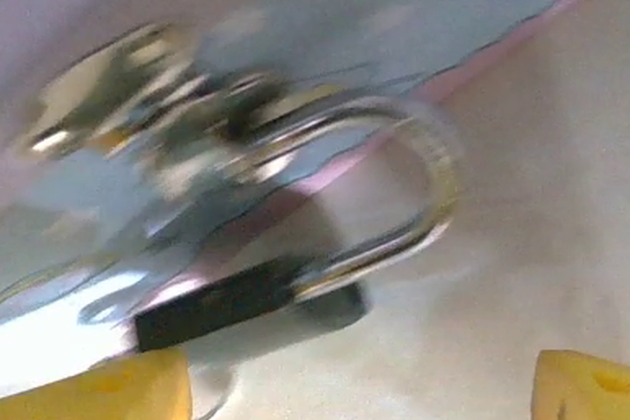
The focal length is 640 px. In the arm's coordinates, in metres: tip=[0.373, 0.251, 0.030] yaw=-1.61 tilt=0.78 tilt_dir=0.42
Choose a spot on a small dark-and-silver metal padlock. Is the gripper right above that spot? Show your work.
Small dark-and-silver metal padlock: pixel (252, 306)
Spot straight below the gripper: (410, 368)
Gap right in the image ≈ -0.015 m
Gap up in the image ≈ 0.010 m
Image right, in the arm's axes = (cos(yaw), sin(yaw)) = (cos(-1.61), sin(-1.61)) = (-0.039, -0.999)
Image up, in the arm's axes = (-sin(yaw), cos(yaw)) = (0.999, -0.039)
Move = gap right * image right + gap up * image up = -0.015 * (-0.039, -0.999) + 0.010 * (0.999, -0.039) = (0.011, 0.015) m
Goal = tip + move = (0.373, 0.251) + (0.011, 0.015) = (0.384, 0.266) m
Length of the move = sqrt(0.011^2 + 0.015^2) = 0.019 m
Lined up (within 0.02 m)? 0.019 < 0.02, so yes
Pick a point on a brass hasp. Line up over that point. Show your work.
Brass hasp: pixel (137, 93)
Spot straight below the gripper: (410, 368)
Gap right in the image ≈ -0.011 m
Gap up in the image ≈ 0.035 m
Image right, in the arm's axes = (cos(yaw), sin(yaw)) = (cos(-1.61), sin(-1.61)) = (-0.039, -0.999)
Image up, in the arm's axes = (-sin(yaw), cos(yaw)) = (0.999, -0.039)
Move = gap right * image right + gap up * image up = -0.011 * (-0.039, -0.999) + 0.035 * (0.999, -0.039) = (0.035, 0.010) m
Goal = tip + move = (0.373, 0.251) + (0.035, 0.010) = (0.408, 0.261) m
Length of the move = sqrt(0.035^2 + 0.010^2) = 0.036 m
Already lined up (within 0.02 m)? 0.036 >= 0.02, so no
